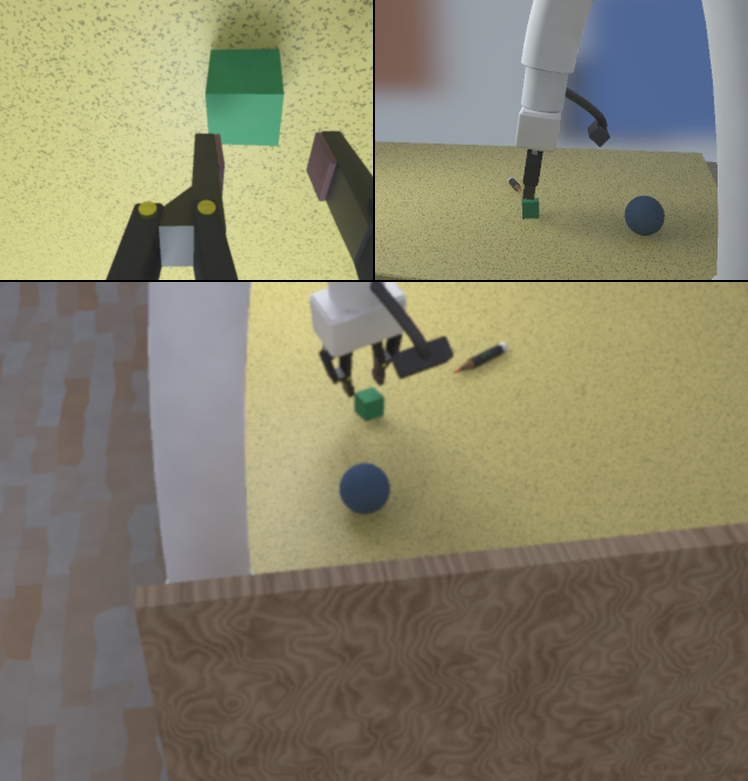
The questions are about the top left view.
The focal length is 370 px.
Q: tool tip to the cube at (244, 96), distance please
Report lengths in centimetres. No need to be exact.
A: The straight-line distance between the gripper tips and the cube at (244, 96) is 2 cm.
